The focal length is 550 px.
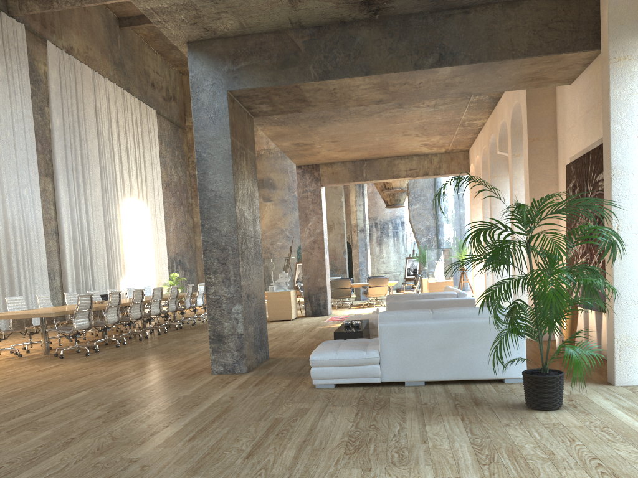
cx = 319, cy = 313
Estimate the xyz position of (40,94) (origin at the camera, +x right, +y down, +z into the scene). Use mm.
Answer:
(-8405, -6580, 16505)

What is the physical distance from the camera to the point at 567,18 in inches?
223

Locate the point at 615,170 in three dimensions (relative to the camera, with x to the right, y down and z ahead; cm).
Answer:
(251, -121, 465)

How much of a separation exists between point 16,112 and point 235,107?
11.8 m

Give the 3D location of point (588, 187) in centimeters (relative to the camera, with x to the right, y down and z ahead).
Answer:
(302, -141, 613)

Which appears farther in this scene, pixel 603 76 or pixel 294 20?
pixel 294 20

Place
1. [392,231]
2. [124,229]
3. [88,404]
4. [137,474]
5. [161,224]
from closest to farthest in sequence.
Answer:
[137,474]
[88,404]
[124,229]
[161,224]
[392,231]

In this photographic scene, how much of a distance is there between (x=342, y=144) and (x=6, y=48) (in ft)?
33.2

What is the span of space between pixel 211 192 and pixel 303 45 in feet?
6.30

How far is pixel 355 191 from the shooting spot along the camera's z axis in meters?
19.7

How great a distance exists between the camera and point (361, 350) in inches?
211

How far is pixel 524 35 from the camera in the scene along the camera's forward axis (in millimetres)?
5741

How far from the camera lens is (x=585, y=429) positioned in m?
3.63

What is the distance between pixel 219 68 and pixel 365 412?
14.1 feet

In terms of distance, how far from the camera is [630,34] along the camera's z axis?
14.9 feet

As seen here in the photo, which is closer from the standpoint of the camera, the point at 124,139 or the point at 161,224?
the point at 124,139

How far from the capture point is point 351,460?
3315mm

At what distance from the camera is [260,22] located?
19.3 ft

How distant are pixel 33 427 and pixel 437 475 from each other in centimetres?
339

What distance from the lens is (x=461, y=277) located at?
558 inches

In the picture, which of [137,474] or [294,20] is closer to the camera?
[137,474]

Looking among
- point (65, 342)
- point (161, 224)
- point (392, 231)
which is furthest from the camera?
point (392, 231)

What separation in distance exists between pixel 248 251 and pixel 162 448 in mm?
3477
